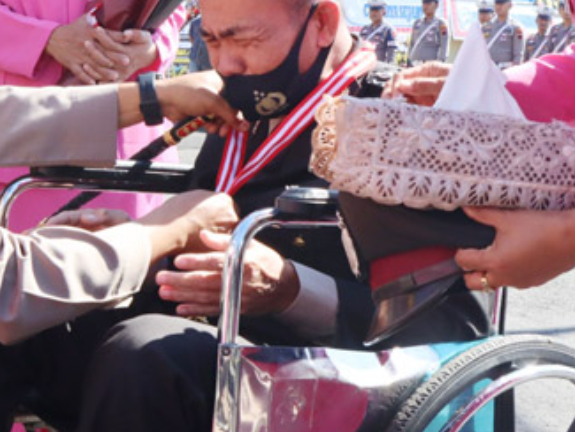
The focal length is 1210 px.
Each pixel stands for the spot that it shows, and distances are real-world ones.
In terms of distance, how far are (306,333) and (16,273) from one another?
718 mm

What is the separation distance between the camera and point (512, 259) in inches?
61.0

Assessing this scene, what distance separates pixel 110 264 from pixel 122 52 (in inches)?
53.0

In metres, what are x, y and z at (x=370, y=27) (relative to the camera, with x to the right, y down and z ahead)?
(1.57, -3.58, 23.18)

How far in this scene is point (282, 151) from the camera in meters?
2.74

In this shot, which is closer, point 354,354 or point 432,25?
point 354,354

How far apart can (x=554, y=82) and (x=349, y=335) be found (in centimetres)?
71

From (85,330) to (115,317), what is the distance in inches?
4.4

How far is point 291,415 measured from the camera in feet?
6.75

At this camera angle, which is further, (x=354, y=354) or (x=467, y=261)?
(x=354, y=354)

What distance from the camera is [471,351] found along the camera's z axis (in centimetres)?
218

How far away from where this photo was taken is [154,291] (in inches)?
104

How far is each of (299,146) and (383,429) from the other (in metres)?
0.79

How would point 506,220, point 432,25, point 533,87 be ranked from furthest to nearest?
point 432,25 > point 533,87 > point 506,220

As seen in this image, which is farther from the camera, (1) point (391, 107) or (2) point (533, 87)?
(2) point (533, 87)

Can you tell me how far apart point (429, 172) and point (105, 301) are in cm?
71

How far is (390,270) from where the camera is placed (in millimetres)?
1692

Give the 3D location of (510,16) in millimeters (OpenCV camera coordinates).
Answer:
(4102, -3697, 22899)

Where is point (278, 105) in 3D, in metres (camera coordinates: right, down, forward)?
(-0.02, -0.25, 2.75)

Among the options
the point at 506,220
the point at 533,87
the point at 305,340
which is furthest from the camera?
the point at 305,340

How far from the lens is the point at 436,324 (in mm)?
2460

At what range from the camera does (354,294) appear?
8.10 feet

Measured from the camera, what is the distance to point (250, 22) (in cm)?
271
